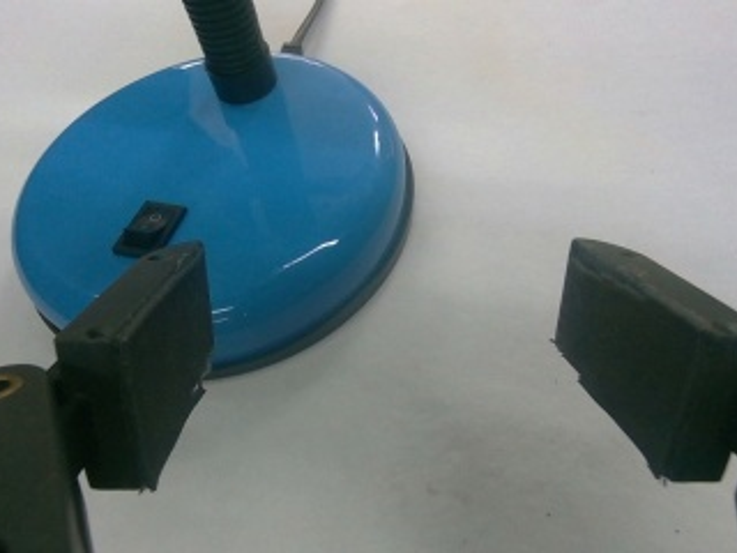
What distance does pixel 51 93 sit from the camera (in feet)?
0.773

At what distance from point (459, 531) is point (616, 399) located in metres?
0.054

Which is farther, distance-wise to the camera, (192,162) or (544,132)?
(544,132)

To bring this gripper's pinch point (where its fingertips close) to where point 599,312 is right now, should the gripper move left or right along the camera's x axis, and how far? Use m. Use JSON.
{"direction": "right", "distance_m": 0.037}

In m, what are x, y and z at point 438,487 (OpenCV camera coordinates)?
(0.017, 0.052, 0.124)

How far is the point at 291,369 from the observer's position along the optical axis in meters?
0.145

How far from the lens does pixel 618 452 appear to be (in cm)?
12.6

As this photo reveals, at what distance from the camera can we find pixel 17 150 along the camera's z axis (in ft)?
0.695

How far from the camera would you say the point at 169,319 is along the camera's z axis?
0.080 meters

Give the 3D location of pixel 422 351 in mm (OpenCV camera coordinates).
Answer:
(16, 22, 146)

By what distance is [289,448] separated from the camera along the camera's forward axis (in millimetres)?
132

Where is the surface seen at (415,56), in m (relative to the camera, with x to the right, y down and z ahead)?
(0.022, -0.102, 0.231)

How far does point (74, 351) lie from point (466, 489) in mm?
96

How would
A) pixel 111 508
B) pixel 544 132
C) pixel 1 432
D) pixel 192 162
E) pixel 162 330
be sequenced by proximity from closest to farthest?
pixel 1 432 < pixel 162 330 < pixel 111 508 < pixel 192 162 < pixel 544 132

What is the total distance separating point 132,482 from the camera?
2.78 inches

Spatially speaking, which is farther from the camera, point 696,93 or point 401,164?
point 696,93

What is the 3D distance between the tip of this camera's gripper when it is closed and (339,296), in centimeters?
3.7

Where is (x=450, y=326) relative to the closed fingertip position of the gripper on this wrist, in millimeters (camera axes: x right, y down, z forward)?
(20, 6, 37)

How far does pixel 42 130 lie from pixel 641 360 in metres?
0.249

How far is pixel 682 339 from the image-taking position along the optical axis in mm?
74

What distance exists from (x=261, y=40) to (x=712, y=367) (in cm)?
16.4

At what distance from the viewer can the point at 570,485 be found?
123 mm

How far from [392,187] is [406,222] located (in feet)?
0.045

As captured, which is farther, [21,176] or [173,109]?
[21,176]

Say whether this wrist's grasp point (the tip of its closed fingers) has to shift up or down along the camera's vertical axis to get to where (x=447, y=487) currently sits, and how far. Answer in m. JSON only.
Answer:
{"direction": "down", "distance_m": 0.044}

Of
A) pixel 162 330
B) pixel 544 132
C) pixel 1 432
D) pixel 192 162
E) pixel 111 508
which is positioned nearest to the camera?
pixel 1 432

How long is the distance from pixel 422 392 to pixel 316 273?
4.5 cm
